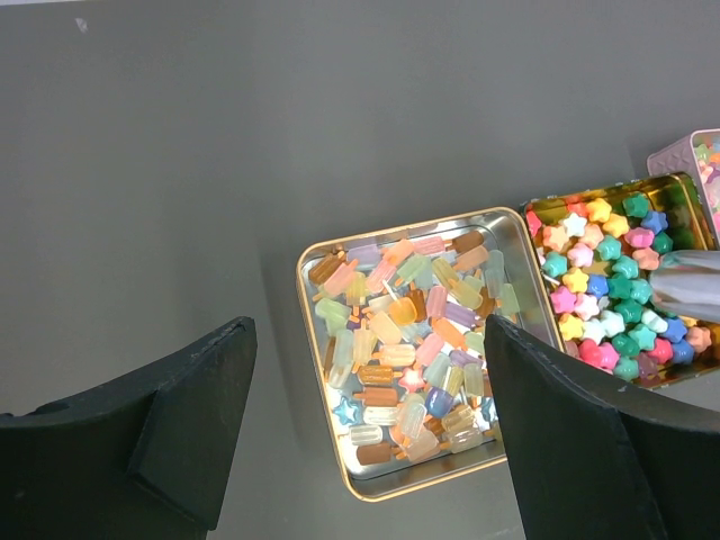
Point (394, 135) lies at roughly 40.3 cm from the camera.
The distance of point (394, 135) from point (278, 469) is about 30.0 cm.
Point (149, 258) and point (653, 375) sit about 44.2 cm from each other.
